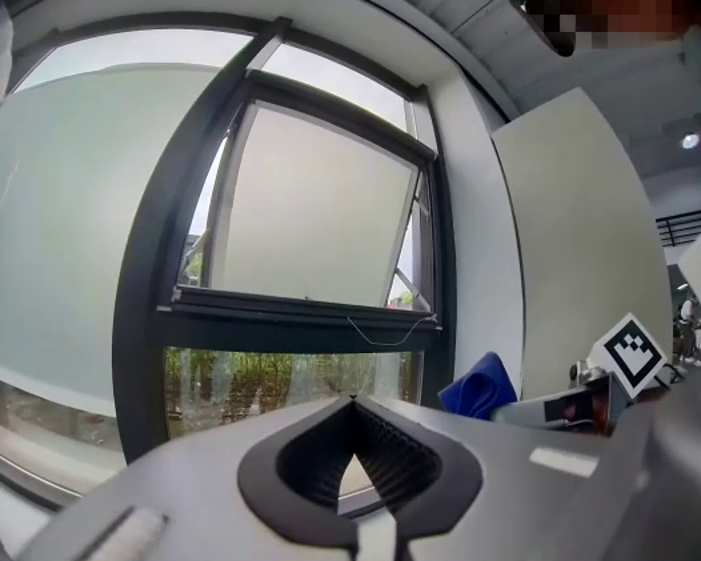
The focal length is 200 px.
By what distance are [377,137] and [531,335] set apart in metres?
0.92

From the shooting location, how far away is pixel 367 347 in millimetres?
557

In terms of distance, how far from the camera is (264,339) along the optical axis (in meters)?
0.44

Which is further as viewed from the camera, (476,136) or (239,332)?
(476,136)

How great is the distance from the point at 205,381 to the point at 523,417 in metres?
0.67

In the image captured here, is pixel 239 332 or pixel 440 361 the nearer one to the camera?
pixel 239 332

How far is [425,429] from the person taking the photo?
2.25 inches

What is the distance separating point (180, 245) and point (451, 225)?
0.90m

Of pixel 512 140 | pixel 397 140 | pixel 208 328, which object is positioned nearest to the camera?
pixel 208 328

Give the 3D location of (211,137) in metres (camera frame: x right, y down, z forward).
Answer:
(-0.366, -0.387, 0.421)

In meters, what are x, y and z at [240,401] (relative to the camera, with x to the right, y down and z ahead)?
(-0.325, 0.347, 0.484)

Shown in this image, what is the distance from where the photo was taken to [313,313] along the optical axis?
0.49 metres

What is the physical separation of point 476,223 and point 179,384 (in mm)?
1089

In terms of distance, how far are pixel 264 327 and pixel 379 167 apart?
778mm

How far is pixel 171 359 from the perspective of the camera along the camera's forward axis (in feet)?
1.32

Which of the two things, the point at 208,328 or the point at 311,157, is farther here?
the point at 311,157

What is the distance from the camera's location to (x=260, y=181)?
0.60 metres

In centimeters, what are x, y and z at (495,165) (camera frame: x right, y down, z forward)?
(54.2, -45.0, 62.2)

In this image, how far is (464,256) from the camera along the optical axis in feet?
2.32

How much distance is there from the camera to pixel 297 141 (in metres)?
0.66

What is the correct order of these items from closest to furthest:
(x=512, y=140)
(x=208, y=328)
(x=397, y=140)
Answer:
1. (x=208, y=328)
2. (x=512, y=140)
3. (x=397, y=140)

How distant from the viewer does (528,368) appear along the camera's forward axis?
17.25 inches

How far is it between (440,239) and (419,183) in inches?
12.02
